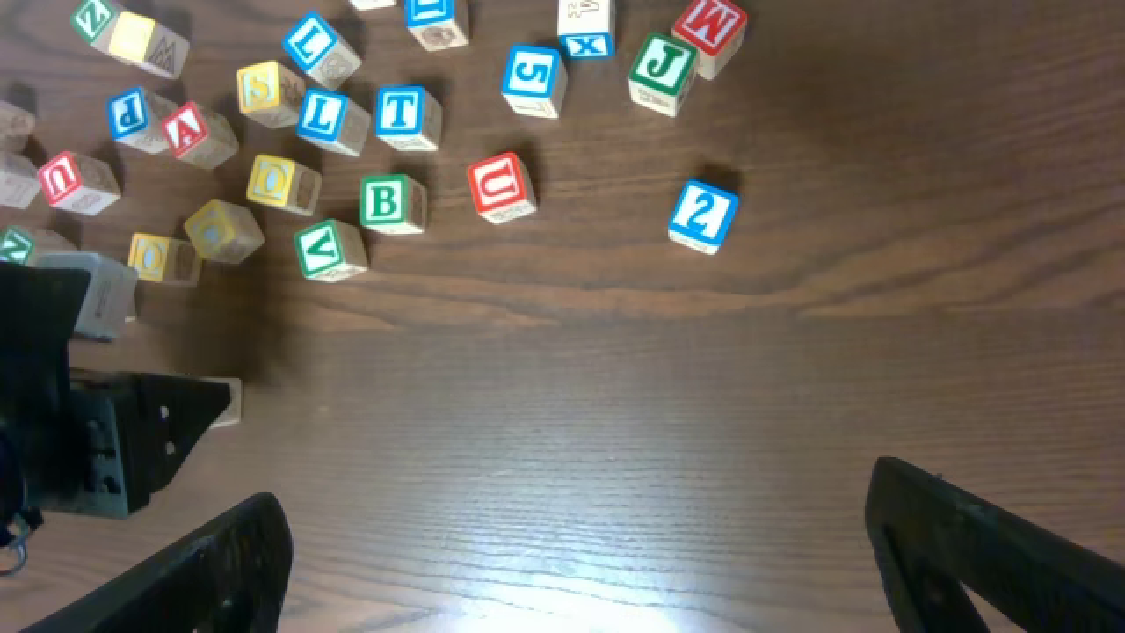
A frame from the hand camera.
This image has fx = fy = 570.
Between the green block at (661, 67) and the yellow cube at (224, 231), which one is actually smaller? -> The green block.
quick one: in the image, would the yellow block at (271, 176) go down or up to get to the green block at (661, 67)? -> Up.
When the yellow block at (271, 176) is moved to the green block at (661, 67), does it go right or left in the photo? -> Right.
